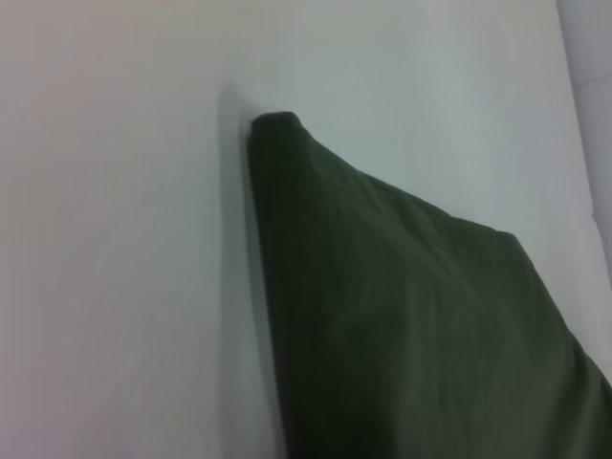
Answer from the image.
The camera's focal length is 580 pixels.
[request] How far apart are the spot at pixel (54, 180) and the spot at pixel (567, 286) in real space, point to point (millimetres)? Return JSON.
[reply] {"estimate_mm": 497}
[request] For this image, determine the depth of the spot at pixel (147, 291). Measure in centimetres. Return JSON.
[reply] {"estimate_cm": 15.5}
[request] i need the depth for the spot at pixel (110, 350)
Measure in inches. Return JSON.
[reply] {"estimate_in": 5.6}
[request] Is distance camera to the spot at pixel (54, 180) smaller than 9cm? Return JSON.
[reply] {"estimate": false}
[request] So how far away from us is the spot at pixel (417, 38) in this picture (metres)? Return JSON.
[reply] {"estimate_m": 0.357}
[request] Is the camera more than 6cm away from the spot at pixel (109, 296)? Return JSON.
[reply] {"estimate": true}
